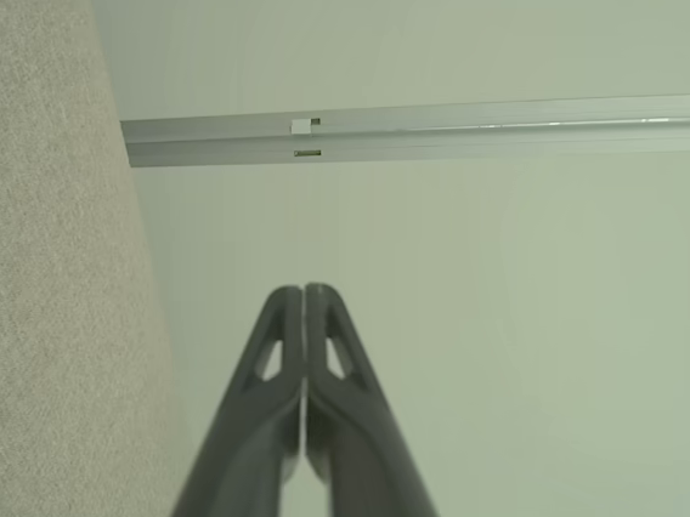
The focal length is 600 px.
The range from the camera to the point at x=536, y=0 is 23.6 inches.
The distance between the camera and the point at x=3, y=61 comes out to 9.4 inches.
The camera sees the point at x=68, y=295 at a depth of 11.5 inches.
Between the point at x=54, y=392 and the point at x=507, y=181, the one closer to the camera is the point at x=54, y=392.
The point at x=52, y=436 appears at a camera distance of 10.8 inches.
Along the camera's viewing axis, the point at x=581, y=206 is 27.8 inches out.
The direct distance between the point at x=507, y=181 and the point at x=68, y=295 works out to 20.8 inches.
